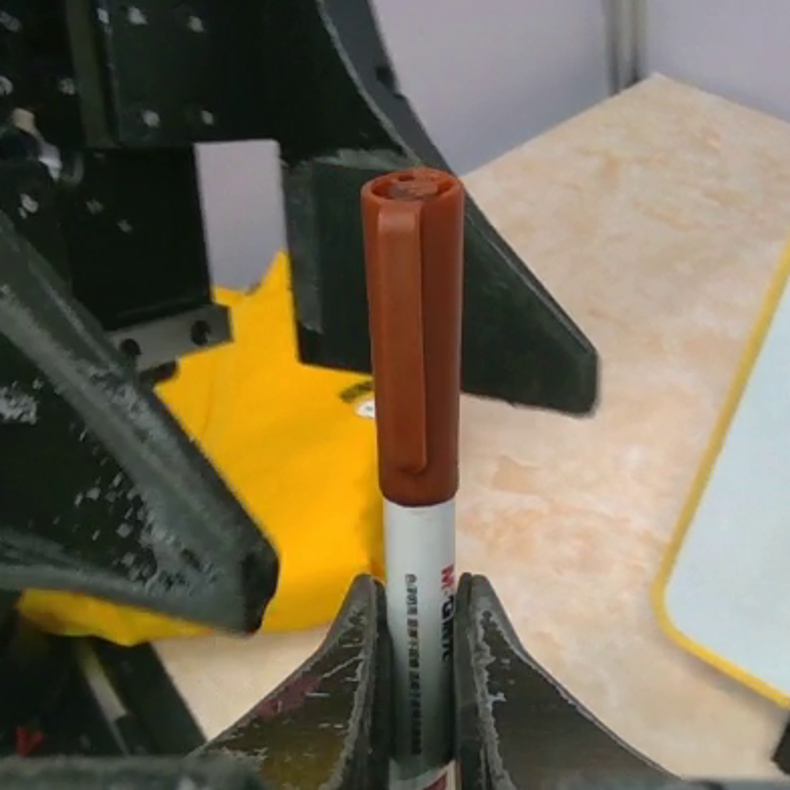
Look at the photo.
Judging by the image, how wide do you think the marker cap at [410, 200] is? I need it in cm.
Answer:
1.1 centimetres
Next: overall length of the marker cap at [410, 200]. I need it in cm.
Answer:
4.3 centimetres
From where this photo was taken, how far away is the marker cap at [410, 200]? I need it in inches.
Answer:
4.1 inches
